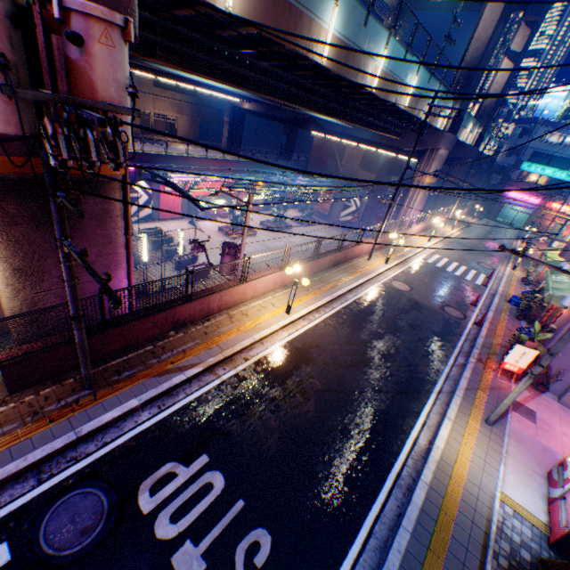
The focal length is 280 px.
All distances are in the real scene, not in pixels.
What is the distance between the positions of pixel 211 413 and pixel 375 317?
913cm

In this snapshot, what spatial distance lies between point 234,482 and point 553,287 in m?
15.3

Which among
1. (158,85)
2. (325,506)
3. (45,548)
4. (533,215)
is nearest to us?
(45,548)

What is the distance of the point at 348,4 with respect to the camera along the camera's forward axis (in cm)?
1162

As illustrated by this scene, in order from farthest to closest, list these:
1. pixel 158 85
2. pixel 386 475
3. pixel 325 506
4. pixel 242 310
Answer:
pixel 158 85
pixel 242 310
pixel 386 475
pixel 325 506

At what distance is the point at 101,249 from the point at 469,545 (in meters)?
11.8

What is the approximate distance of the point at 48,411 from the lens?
6.72 meters

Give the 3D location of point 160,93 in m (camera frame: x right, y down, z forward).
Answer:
(-19.62, -30.30, 45.00)

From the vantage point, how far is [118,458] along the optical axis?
21.0 feet

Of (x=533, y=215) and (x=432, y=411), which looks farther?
(x=533, y=215)

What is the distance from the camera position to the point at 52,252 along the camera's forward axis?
7.49 meters

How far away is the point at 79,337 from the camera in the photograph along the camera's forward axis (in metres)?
6.52

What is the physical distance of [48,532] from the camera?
17.0 ft

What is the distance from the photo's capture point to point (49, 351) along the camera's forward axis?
22.9 feet

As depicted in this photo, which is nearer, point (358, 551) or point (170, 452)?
point (358, 551)

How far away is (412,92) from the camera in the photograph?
19156mm

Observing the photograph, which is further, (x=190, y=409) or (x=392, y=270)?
(x=392, y=270)

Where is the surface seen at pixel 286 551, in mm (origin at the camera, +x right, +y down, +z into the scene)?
(27, 5301, 5664)

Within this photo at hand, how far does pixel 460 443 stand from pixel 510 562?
266 centimetres

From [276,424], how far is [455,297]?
15380 millimetres

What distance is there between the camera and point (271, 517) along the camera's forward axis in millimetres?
6086

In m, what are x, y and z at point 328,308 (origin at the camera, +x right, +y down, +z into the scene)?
(2.08, 1.13, 13.70)

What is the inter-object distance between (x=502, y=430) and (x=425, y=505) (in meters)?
4.56
